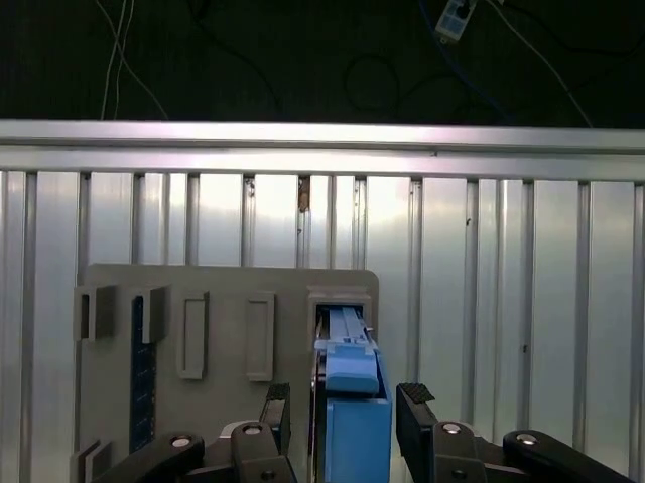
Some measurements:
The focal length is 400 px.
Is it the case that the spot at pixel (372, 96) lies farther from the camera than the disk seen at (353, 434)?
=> Yes
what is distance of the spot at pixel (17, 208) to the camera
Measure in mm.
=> About 286 millimeters
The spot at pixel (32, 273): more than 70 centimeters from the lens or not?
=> No
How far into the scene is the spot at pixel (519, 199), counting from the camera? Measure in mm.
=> About 280 millimeters
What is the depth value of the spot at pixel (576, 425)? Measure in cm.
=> About 27.8 centimeters
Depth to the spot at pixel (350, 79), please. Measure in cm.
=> About 109.1 centimeters
